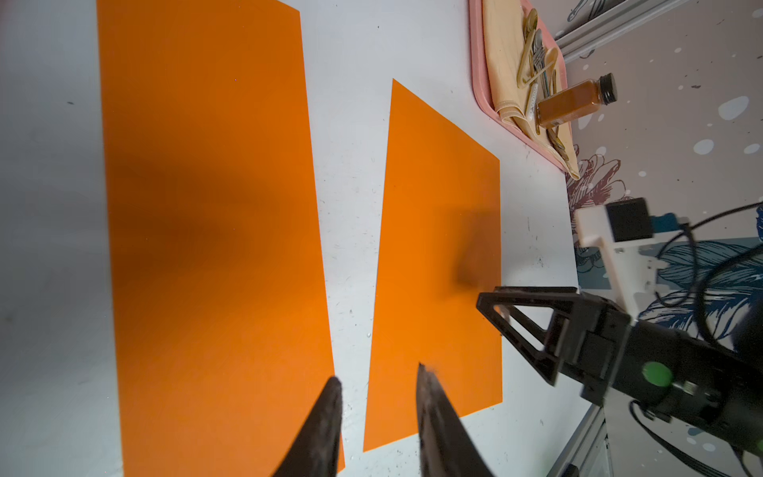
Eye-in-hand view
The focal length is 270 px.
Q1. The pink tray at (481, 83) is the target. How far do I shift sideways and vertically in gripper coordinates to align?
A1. Right by 5.3 inches, up by 3.7 inches

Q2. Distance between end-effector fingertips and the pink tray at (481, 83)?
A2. Roughly 14.7 inches

